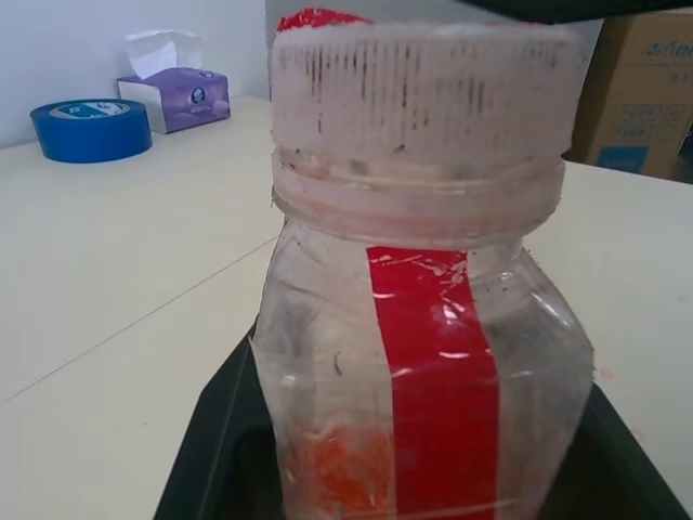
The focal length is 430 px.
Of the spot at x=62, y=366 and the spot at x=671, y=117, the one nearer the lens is the spot at x=62, y=366.
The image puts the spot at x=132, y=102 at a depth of 53.4 centimeters.
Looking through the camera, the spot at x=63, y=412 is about 19.5 centimeters away.
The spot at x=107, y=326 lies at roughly 24.6 centimeters from the camera.
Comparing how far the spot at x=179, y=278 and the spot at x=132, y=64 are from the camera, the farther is the spot at x=132, y=64.
